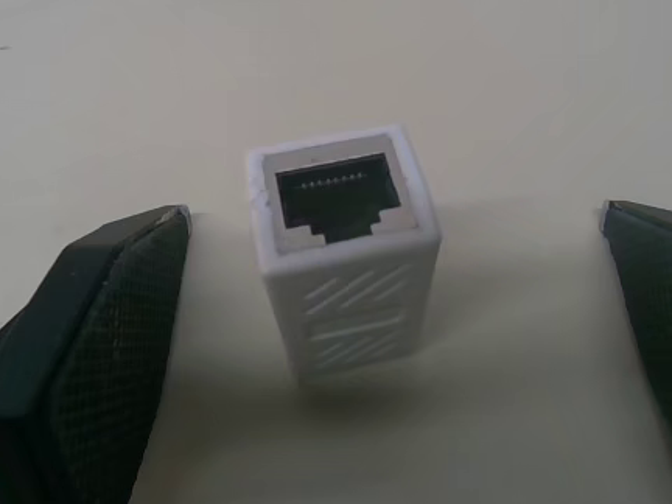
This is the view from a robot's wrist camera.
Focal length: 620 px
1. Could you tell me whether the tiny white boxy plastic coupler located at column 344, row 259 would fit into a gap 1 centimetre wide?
nope
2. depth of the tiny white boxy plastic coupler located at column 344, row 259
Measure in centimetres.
7.3 centimetres
